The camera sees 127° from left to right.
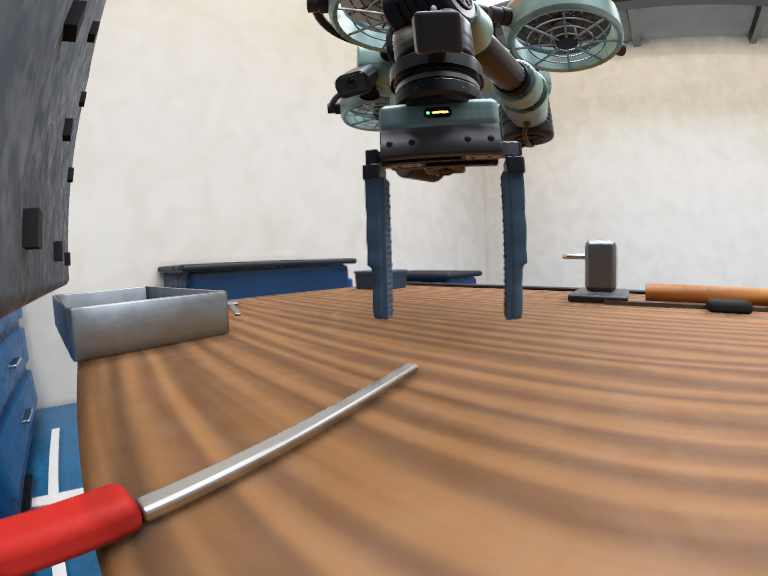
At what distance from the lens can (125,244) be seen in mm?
2190

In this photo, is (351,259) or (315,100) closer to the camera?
(351,259)

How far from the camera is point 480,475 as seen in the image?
178 millimetres

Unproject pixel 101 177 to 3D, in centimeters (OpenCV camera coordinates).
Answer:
(-219.7, -85.9, 197.5)

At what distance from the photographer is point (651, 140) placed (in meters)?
4.435

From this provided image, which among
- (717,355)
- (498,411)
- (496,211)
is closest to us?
(498,411)

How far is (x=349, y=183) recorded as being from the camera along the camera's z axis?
13.149ft

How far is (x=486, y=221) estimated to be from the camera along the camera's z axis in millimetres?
6828

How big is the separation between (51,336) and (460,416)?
2.936 metres

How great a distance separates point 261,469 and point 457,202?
6.176 metres

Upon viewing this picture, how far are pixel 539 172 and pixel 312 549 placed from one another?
698.2cm

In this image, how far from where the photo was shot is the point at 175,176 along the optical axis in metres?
2.468

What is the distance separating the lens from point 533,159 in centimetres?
600.9

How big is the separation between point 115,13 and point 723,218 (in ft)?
27.519

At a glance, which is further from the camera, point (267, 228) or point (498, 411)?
point (267, 228)

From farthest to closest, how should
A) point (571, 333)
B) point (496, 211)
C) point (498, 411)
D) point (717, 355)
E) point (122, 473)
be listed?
point (496, 211)
point (571, 333)
point (717, 355)
point (498, 411)
point (122, 473)

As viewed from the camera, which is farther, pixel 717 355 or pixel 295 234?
pixel 295 234

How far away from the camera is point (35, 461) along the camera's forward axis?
1.022 metres

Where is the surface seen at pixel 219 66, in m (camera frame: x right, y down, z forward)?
(-1.586, -2.136, 2.611)

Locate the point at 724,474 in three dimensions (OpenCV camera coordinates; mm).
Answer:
(204, 112, 113)

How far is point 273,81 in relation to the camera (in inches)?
121.72

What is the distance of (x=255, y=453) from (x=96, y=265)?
2807 mm

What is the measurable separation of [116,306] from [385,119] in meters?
0.466
